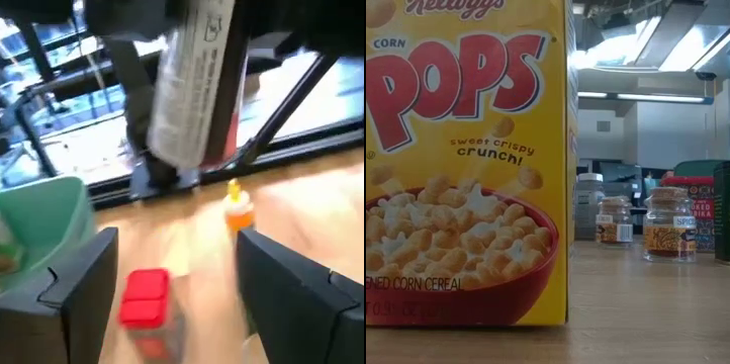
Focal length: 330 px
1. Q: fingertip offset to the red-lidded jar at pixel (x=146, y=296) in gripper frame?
Left by 11 millimeters; down by 158 millimeters; forward by 169 millimeters.
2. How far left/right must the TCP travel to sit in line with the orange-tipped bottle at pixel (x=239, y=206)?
Right by 94 millimeters.
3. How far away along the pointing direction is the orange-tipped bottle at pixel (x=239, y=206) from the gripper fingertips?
About 247 millimeters.
